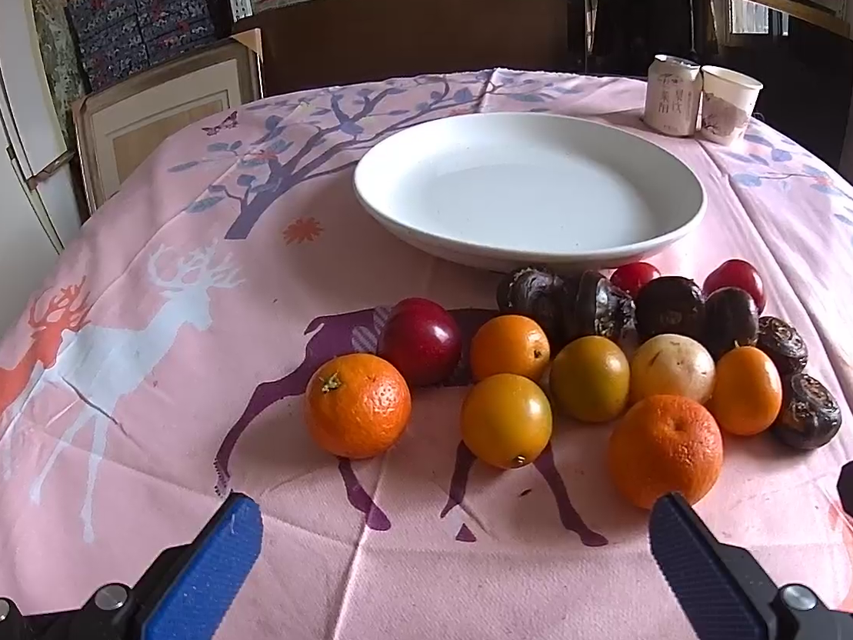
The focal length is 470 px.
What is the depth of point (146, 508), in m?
0.184
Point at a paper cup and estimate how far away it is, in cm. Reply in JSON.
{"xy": [731, 94], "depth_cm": 38.8}
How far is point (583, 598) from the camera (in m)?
0.151
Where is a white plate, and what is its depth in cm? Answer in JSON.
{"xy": [492, 191], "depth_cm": 34.6}
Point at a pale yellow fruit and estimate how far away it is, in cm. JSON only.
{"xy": [672, 365], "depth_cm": 18.9}
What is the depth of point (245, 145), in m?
0.488
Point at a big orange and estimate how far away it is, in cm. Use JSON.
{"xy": [355, 396], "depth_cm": 18.2}
